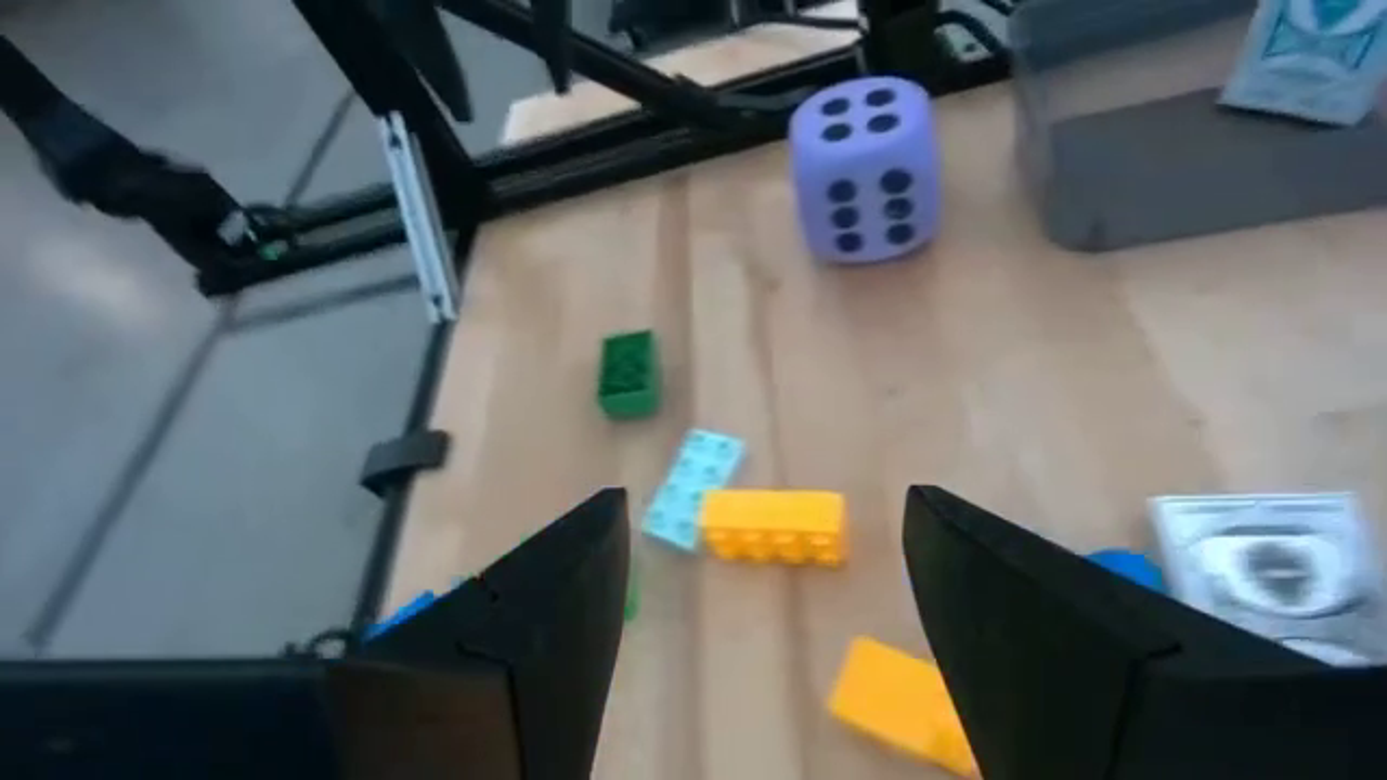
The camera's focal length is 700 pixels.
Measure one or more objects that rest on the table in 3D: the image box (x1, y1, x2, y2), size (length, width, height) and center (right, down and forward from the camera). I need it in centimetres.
orange toy brick: [700, 490, 847, 566], [6.4, 2.6, 3.2], [3.9, 6.6, 32.5] cm
green toy brick: [598, 332, 661, 420], [4.8, 3.6, 2.2], [-3.6, -0.7, 41.7] cm

